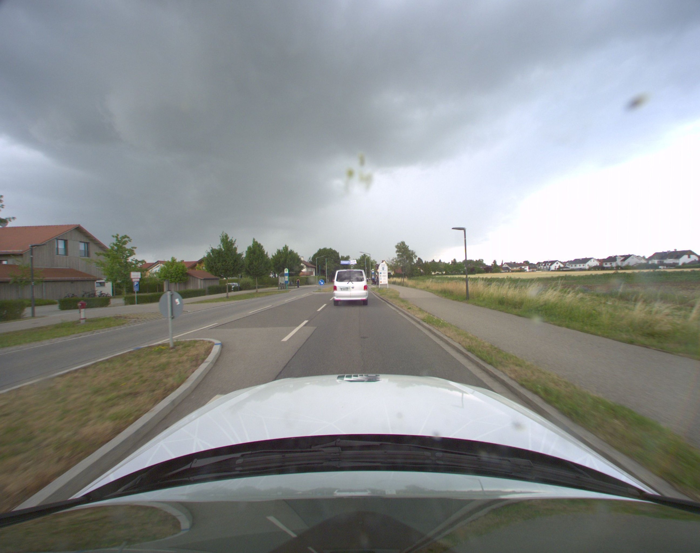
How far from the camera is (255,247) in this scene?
108 ft

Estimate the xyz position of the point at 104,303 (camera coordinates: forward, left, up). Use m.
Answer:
(21.60, 20.66, -2.34)

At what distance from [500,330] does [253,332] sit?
22.3ft

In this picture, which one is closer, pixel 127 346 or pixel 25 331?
pixel 127 346

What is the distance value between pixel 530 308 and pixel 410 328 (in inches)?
220

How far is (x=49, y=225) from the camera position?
3551cm

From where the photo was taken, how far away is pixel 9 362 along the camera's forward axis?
542 cm

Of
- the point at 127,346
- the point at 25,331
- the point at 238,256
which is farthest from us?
the point at 238,256

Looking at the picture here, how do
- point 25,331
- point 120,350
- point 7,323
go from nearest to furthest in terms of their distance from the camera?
1. point 120,350
2. point 25,331
3. point 7,323

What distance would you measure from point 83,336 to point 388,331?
9.54 meters

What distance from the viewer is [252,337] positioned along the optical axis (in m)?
6.70

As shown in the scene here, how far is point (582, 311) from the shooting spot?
788 cm

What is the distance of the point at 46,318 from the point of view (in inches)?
559

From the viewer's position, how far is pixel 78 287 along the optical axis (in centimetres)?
3245

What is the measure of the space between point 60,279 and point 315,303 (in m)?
34.8

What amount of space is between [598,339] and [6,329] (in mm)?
21471

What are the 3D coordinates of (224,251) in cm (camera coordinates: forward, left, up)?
(2515, 1255, 223)

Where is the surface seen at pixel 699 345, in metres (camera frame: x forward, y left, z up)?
(4.83, -6.36, -1.28)

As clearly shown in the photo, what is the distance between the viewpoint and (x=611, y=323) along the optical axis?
686cm

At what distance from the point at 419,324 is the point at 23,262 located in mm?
39187

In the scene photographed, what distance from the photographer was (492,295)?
13.6 metres

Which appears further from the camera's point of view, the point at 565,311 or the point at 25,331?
the point at 25,331

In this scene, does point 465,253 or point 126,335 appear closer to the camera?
point 126,335
